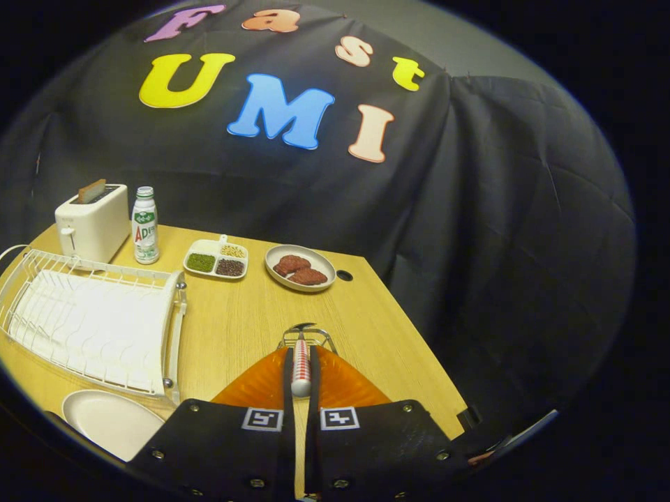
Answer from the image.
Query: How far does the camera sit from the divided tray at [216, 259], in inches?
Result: 20.4 inches
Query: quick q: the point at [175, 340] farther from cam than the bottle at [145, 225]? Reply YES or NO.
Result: NO
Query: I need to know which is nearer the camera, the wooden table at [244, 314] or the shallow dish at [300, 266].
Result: the wooden table
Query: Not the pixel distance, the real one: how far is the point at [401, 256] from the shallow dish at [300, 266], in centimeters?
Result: 61.6 centimeters
